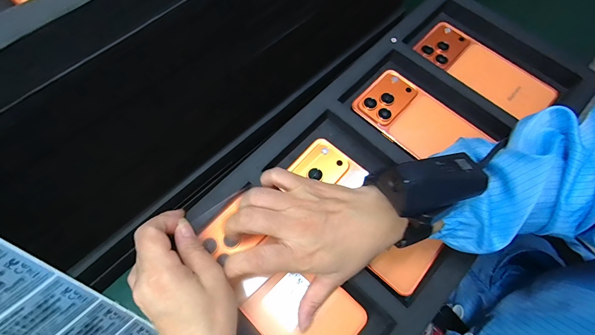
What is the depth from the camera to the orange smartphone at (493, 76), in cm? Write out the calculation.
Edge pixels: (425, 35), (543, 109)
Actual span across the line of sight ≈ 16.9 cm
Span in pixels = √((543 - 425)² + (109 - 35)²) = 139 px
Focal length ≈ 310 px
Distance from the camera = focal length · actual span / span in pixels = 310 · 16.9 / 139 = 37.7 cm
